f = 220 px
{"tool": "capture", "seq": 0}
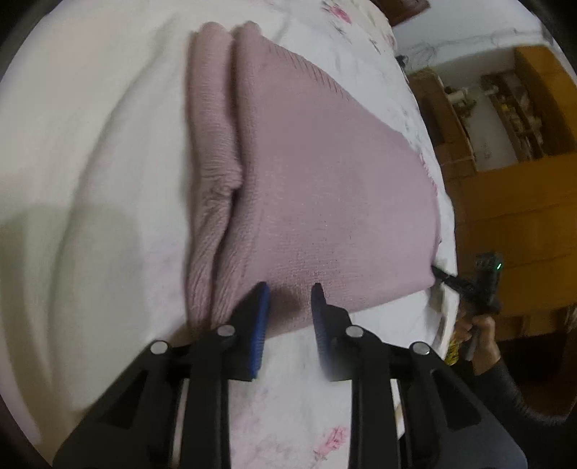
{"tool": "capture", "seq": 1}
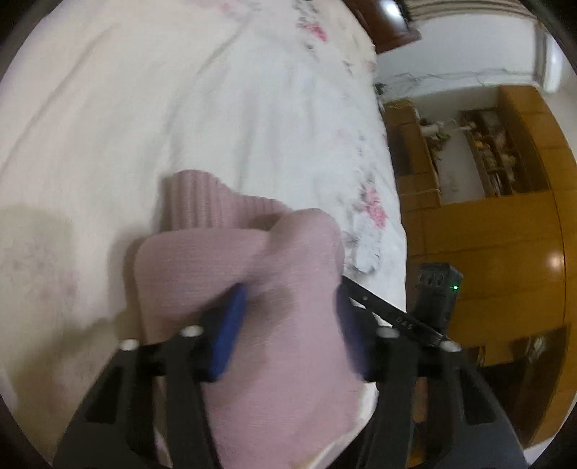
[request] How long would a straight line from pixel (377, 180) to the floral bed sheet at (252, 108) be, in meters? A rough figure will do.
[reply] ~0.42 m.
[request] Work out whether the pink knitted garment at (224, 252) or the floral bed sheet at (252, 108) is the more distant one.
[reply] The floral bed sheet.
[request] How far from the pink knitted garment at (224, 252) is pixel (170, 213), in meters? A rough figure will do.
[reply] ~0.06 m.
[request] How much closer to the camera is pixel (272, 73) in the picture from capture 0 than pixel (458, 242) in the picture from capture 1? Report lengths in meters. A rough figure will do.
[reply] 1.19 m.
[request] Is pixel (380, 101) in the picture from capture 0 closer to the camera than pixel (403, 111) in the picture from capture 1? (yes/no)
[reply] Yes.
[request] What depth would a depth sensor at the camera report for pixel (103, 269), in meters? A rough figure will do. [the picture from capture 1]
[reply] ~0.09 m.
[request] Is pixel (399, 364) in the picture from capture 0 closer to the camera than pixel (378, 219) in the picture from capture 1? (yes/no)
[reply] Yes.
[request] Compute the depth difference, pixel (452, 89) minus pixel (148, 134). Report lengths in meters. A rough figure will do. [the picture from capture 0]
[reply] ~1.34 m.
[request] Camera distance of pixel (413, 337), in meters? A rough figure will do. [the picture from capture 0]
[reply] ~0.27 m.
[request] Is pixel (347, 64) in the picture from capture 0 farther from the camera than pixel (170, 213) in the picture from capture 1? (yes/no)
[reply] Yes.
